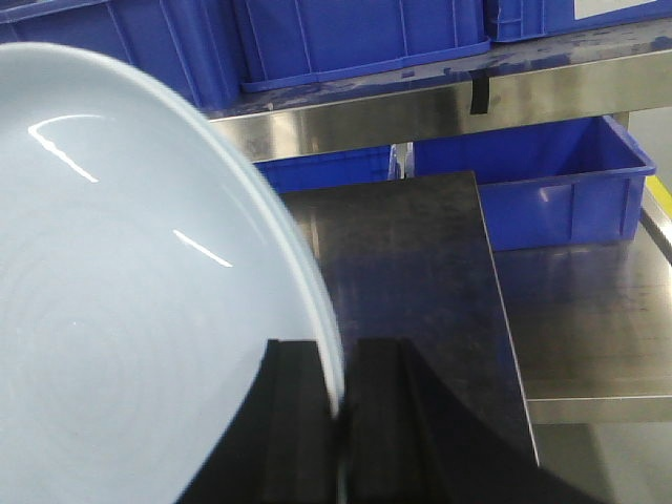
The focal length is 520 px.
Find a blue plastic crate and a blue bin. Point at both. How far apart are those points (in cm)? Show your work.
Blue plastic crate: at (316, 41), depth ≈ 71.0 cm
Blue bin: at (515, 20), depth ≈ 68.1 cm
Difference in the image plane ≈ 25.8 cm
Depth difference = 71.0 - 68.1 = 2.9 cm
Total distance = sqrt(difference in the image plane^2 + depth difference^2) = sqrt(25.8^2 + 2.9^2) = 26.0 cm
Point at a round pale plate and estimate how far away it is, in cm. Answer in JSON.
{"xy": [154, 263], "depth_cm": 15.9}
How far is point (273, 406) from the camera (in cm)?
9.1
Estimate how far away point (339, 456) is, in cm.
9.0
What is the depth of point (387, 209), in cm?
55.5
